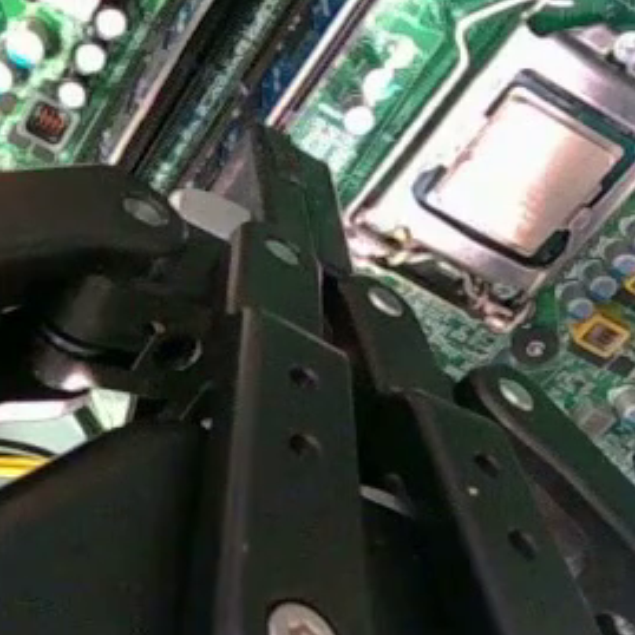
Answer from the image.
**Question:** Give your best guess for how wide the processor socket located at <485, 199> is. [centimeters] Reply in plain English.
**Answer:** The physical width of the processor socket located at <485, 199> comes out to 6.5 cm.

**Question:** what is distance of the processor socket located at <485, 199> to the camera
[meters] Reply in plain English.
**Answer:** The distance from the camera to the processor socket located at <485, 199> is 0.209 m.

